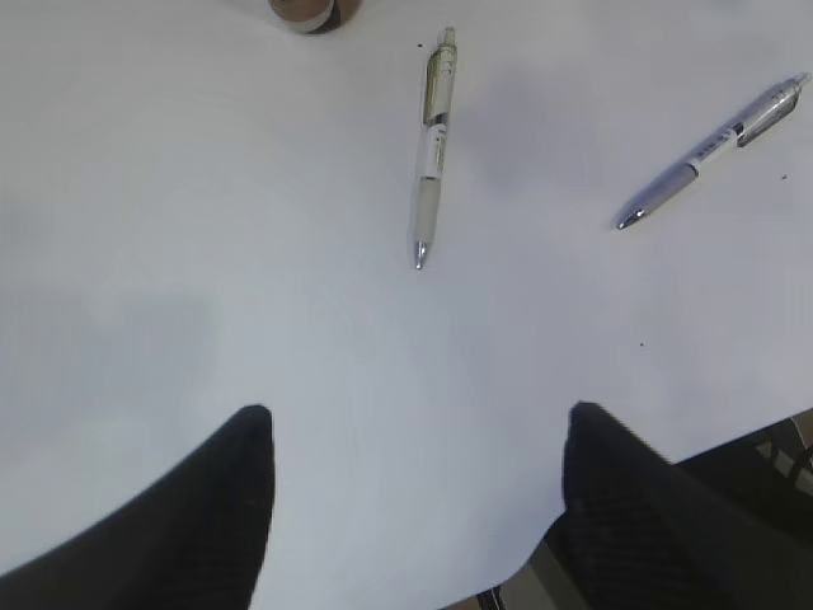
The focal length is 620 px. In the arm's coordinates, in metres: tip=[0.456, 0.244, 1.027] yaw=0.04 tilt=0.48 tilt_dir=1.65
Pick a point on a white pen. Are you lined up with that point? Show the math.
White pen: at (441, 66)
Going straight down, the gripper lands at: (421, 385)
Gap right in the picture ≈ 0.012 m
Gap up in the picture ≈ 0.190 m
Picture right, in the arm's axes = (cos(yaw), sin(yaw)) = (cos(0.04), sin(0.04)) = (0.999, 0.040)
Picture up, in the arm's axes = (-sin(yaw), cos(yaw)) = (-0.040, 0.999)
Move = gap right · picture right + gap up · picture up = 0.012 · (0.999, 0.040) + 0.190 · (-0.040, 0.999) = (0.004, 0.190) m
Target = tip + move = (0.456, 0.244) + (0.004, 0.190) = (0.460, 0.434) m
Distance to move = √(0.004² + 0.190²) = 0.190 m
Lined up (within 0.02 m)? 0.190 ≥ 0.02, so no
